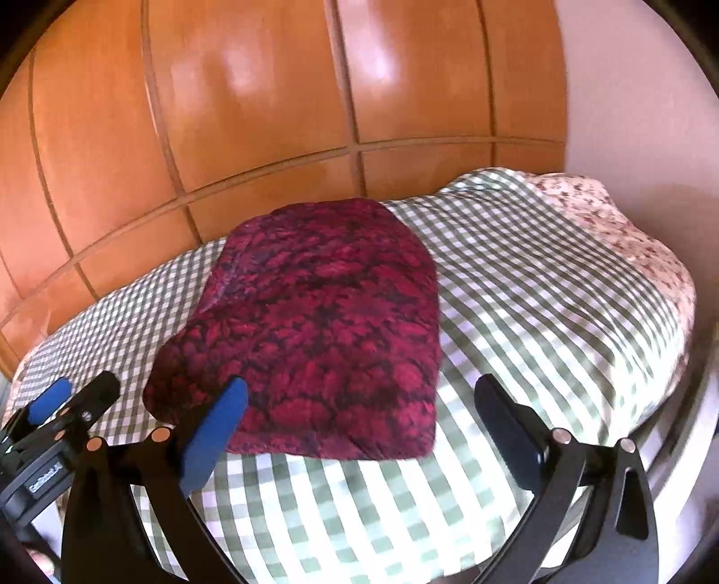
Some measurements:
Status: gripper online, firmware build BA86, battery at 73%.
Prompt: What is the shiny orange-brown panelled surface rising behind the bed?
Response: It looks like a headboard or wooden panelling.

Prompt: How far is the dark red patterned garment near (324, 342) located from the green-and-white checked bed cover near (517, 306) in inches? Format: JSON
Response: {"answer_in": 10.2}

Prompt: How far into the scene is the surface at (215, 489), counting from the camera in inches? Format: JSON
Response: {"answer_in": 6.9}

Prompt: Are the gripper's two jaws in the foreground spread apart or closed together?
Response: The gripper's jaws are spread apart.

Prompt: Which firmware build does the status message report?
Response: The status message reports firmware build BA86.

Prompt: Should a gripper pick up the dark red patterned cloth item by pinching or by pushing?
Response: Pinching

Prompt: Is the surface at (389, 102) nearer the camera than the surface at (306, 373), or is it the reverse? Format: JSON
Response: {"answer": "surface at (306, 373)"}

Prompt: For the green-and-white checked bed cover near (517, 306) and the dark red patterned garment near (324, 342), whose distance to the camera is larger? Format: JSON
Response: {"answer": "green-and-white checked bed cover"}

